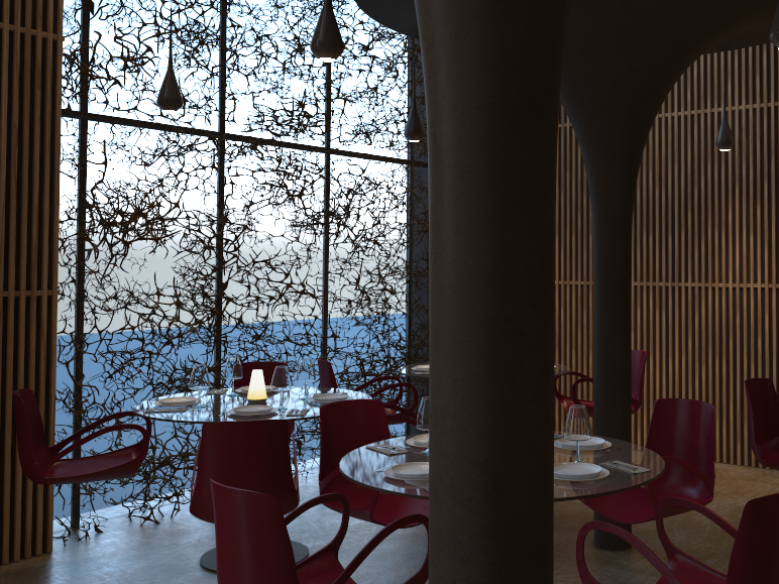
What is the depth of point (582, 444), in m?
4.958
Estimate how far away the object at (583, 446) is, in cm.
497.2
